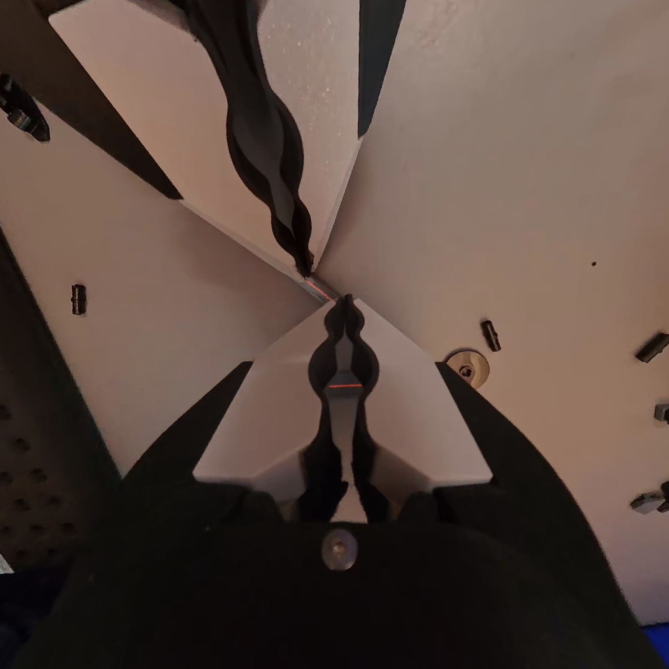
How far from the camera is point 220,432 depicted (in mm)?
74

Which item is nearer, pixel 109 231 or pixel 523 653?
pixel 523 653

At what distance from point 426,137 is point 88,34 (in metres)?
0.117

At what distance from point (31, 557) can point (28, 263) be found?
0.197 metres

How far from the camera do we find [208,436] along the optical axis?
0.238ft

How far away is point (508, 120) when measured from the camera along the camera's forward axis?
0.129 m

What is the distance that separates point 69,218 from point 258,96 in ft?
0.370

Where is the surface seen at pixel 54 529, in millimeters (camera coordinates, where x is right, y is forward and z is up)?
(-178, 207, -125)

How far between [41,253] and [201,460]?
6.94 inches

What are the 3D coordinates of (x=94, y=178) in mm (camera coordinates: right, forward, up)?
(-115, 154, 75)

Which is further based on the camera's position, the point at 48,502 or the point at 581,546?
the point at 48,502

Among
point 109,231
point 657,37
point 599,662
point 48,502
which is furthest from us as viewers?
point 48,502

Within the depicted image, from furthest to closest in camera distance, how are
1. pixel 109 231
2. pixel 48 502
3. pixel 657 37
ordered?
pixel 48 502, pixel 109 231, pixel 657 37

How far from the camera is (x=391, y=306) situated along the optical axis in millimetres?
160

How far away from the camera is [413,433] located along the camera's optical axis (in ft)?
0.239

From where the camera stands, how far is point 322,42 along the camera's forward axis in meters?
0.074

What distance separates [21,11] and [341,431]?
183 millimetres

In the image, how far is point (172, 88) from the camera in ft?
0.237

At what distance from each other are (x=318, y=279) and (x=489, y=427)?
4.27 inches

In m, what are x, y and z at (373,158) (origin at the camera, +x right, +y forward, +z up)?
(0.018, 0.139, 0.079)

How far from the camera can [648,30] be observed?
0.376ft

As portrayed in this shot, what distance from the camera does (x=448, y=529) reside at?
5.2cm

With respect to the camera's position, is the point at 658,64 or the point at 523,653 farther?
the point at 658,64
